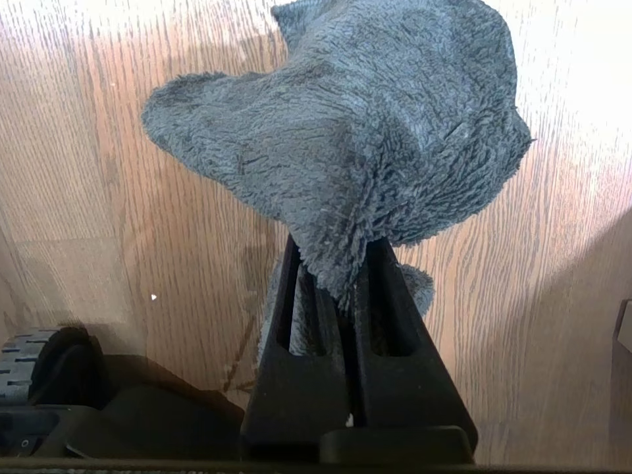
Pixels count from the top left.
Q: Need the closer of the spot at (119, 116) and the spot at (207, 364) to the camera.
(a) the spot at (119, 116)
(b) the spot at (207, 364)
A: a
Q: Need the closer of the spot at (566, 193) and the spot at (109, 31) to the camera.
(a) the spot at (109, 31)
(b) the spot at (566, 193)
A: a
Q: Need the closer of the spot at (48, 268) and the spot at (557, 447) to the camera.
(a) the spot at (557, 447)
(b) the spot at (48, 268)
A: b
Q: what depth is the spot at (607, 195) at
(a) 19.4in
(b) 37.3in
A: a
